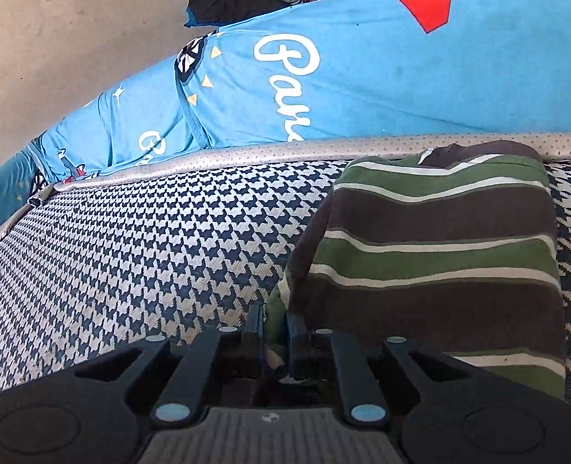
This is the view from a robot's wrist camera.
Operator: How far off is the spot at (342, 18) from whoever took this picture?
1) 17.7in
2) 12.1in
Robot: 2)
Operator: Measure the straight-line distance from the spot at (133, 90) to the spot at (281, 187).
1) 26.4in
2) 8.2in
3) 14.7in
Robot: 3)
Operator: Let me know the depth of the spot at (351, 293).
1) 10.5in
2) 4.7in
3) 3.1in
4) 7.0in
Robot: 4)
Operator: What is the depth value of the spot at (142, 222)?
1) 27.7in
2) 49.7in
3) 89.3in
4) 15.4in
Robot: 4)
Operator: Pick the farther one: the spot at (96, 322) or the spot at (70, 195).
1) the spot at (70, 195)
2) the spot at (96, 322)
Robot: 1)
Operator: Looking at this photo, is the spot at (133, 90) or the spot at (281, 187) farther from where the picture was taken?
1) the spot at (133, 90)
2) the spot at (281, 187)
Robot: 1)
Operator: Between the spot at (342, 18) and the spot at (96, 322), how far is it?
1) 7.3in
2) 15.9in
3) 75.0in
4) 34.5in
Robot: 2)
